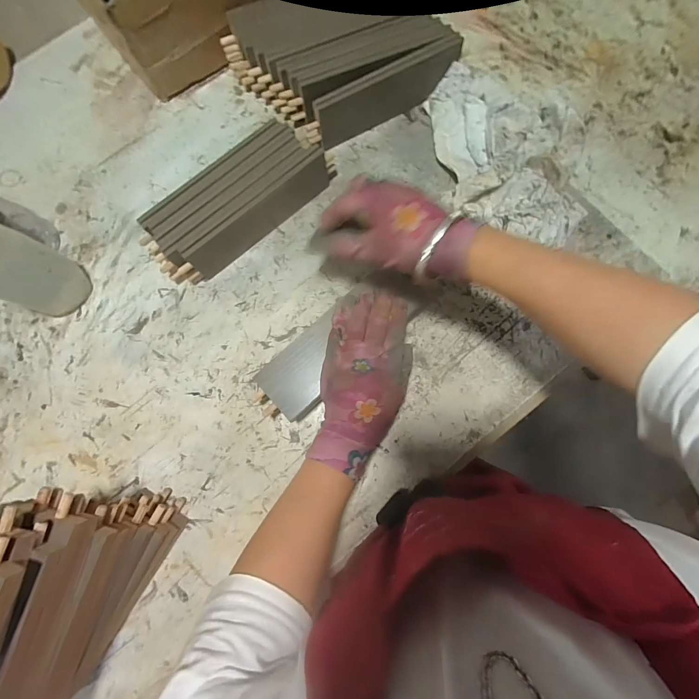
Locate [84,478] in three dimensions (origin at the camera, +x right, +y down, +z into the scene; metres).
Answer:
(-0.319, 0.156, 0.425)

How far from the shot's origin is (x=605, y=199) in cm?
48.1

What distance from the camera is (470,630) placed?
17.9 cm

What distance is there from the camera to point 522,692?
15.3cm

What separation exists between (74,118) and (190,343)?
36.9 cm

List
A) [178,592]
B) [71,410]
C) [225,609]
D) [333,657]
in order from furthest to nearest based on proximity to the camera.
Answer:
[71,410], [178,592], [225,609], [333,657]

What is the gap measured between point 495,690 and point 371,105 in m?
0.567

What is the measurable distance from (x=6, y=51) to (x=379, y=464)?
763 millimetres

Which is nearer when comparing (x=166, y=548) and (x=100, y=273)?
(x=166, y=548)

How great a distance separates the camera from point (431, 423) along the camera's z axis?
0.417 meters

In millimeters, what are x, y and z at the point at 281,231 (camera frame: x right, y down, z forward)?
(-90, -155, 465)

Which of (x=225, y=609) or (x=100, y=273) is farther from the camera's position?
(x=100, y=273)

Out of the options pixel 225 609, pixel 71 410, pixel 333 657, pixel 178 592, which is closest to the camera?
pixel 333 657

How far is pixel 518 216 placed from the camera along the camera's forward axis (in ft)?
1.376

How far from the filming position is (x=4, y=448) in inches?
17.12

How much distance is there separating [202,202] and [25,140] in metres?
0.323

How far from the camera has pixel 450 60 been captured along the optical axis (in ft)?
1.506

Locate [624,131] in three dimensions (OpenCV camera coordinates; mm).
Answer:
(390, -310, 500)

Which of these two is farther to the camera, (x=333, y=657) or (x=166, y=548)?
(x=166, y=548)

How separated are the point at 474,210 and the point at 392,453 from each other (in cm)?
31.7

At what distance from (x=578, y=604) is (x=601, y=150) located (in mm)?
574

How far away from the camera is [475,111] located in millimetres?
444

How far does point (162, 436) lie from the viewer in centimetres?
42.7
